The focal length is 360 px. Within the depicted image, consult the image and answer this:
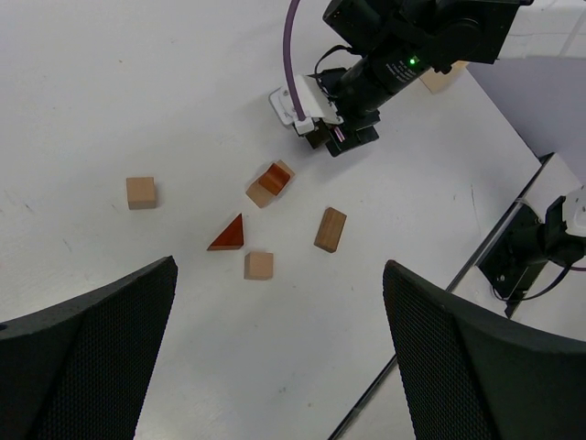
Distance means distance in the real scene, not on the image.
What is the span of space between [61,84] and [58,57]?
4.0cm

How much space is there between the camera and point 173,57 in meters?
0.509

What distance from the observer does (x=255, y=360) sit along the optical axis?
1.430 feet

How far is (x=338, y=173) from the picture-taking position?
0.556 m

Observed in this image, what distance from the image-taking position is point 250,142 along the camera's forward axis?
51.7 cm

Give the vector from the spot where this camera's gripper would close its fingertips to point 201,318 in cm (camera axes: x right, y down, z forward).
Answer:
(-10.1, 9.7, 27.8)

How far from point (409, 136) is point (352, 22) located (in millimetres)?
330

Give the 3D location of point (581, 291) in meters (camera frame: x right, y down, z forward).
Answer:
(0.569, 0.136, 0.695)

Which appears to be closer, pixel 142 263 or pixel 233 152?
pixel 142 263

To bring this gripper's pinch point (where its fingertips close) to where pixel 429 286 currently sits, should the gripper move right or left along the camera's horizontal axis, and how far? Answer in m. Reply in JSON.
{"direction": "right", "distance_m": 0.049}

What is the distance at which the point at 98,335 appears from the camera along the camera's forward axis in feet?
0.300

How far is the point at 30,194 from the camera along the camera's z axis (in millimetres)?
397

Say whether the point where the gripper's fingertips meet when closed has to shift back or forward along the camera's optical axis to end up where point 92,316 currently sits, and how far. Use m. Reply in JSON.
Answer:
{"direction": "back", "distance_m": 0.060}

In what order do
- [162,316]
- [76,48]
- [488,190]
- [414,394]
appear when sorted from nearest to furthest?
[414,394] < [162,316] < [76,48] < [488,190]

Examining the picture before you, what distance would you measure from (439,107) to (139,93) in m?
0.534

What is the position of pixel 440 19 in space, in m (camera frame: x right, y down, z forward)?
(0.135, -0.183, 0.321)

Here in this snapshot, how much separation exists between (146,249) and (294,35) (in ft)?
1.406

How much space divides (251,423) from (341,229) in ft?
0.897

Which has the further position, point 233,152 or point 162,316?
point 233,152

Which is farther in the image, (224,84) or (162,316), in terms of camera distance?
(224,84)

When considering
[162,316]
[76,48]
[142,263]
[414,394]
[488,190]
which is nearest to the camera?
[414,394]

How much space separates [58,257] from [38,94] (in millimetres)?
202

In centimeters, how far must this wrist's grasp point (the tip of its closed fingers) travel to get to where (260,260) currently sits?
29.6

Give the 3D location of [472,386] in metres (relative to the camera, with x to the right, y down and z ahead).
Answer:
(0.037, 0.034, 0.073)

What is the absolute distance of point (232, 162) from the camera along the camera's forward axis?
1.630 feet

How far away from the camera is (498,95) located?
2.544 ft

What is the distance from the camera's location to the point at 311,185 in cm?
53.3
